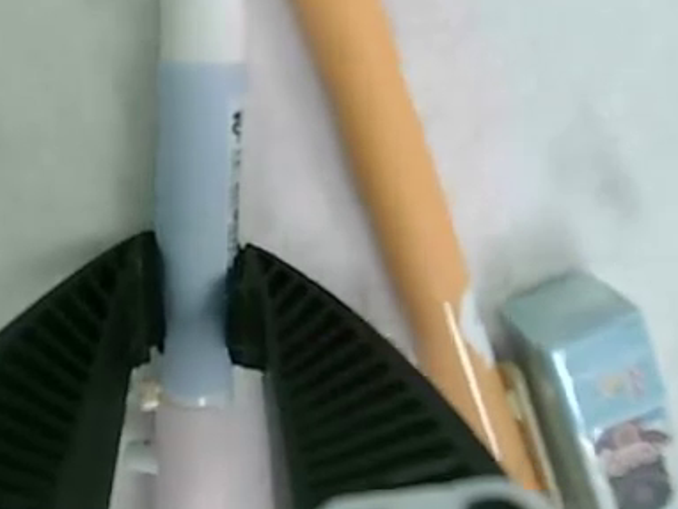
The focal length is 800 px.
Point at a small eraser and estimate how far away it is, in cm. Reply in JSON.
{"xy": [599, 408], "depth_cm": 11.7}
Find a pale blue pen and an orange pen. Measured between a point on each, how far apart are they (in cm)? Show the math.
Pale blue pen: at (196, 142), depth ≈ 11.5 cm
Orange pen: at (368, 107), depth ≈ 11.4 cm
Difference in the image plane ≈ 2.5 cm
Depth difference = 11.5 − 11.4 = 0.1 cm
Straight-line distance = √(difference in the image plane² + depth difference²) = √(2.5² + 0.1²) = 2.5 cm
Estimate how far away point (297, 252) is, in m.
0.123
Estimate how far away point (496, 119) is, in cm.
11.9
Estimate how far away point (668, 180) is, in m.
0.121
